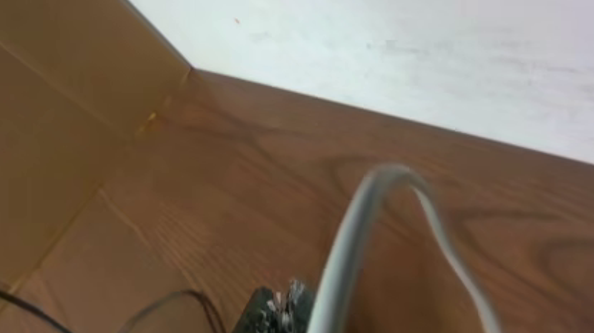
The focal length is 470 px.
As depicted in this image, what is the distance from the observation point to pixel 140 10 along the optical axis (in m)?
0.931

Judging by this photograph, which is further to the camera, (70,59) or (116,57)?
(116,57)

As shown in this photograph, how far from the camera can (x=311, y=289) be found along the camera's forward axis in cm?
57.1

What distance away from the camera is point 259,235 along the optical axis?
66.3 cm

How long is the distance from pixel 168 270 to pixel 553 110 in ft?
1.847

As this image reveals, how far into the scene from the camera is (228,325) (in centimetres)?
60.6

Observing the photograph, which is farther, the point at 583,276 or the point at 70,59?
the point at 70,59

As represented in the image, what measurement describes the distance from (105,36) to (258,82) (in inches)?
13.16

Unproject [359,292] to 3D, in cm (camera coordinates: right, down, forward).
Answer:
(7.1, 14.3, 53.6)

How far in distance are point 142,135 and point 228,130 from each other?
26.9 cm

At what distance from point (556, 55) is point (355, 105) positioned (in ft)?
1.119

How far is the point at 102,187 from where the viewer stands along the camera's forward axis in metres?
0.971

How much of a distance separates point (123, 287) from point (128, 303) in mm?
36

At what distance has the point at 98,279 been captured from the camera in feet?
2.645

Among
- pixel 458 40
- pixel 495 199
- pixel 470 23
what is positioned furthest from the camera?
pixel 495 199

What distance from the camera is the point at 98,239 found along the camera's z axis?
0.875 m

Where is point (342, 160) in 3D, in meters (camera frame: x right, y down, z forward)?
(0.063, -0.008, 0.659)

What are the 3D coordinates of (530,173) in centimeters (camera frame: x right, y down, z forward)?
(24.8, 0.7, 51.1)

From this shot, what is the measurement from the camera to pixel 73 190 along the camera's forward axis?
0.952 meters

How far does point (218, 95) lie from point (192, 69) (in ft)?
0.539

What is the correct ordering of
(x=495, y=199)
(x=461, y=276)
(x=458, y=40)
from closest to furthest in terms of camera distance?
(x=458, y=40) < (x=461, y=276) < (x=495, y=199)

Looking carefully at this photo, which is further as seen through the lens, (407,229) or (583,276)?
(407,229)

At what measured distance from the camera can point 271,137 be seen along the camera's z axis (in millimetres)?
766
